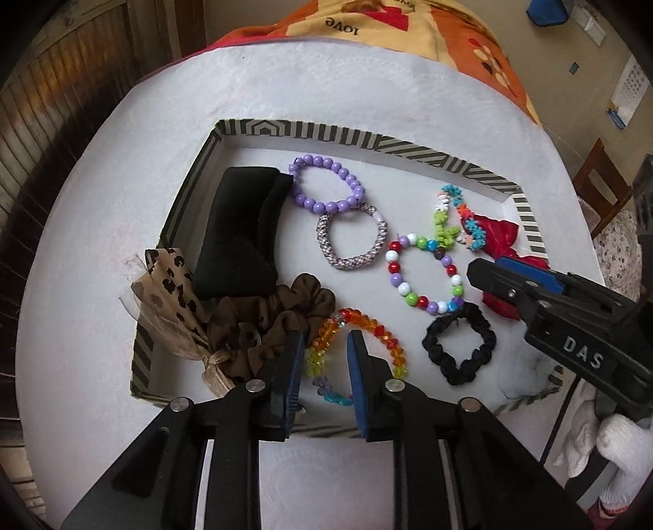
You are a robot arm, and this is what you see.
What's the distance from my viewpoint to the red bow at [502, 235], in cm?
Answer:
20.0 cm
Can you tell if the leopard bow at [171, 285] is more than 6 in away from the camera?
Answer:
no
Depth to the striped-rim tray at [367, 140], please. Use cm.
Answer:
20.0 cm
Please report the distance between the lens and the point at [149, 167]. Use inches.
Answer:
7.4 in
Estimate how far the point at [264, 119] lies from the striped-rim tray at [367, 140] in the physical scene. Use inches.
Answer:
3.7 in
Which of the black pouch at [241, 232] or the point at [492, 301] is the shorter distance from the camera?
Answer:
the black pouch at [241, 232]
